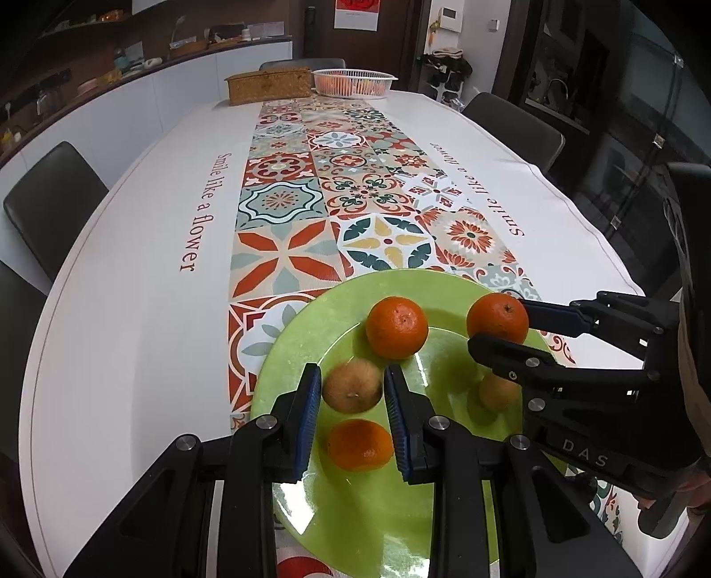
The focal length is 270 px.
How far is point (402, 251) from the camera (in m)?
0.256
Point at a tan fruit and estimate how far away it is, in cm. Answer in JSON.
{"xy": [497, 391], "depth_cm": 15.1}
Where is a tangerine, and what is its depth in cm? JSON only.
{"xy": [397, 326], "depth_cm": 16.3}
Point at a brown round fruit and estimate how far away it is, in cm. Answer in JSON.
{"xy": [351, 387], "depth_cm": 10.9}
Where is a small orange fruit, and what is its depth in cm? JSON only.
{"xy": [360, 446], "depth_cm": 12.6}
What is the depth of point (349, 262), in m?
0.242
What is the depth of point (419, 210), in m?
0.302
